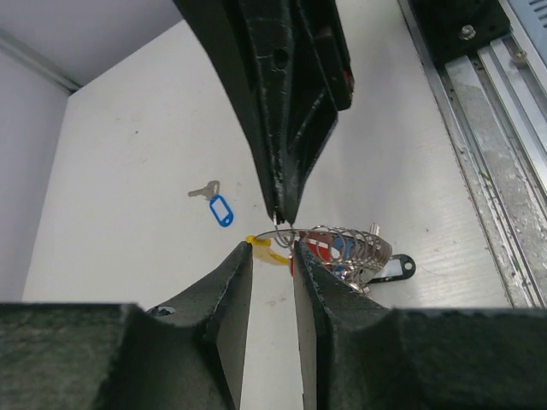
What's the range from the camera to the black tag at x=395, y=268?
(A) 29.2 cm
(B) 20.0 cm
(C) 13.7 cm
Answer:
(A) 29.2 cm
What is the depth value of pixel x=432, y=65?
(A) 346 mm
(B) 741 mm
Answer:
(A) 346 mm
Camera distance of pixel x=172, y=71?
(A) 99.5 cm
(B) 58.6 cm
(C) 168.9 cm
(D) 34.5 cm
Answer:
(B) 58.6 cm
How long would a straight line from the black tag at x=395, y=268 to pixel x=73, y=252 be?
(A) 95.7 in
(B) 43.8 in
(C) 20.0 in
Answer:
(C) 20.0 in
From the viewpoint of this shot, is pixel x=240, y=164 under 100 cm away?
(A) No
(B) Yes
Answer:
(B) Yes
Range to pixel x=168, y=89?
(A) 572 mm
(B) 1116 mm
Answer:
(A) 572 mm
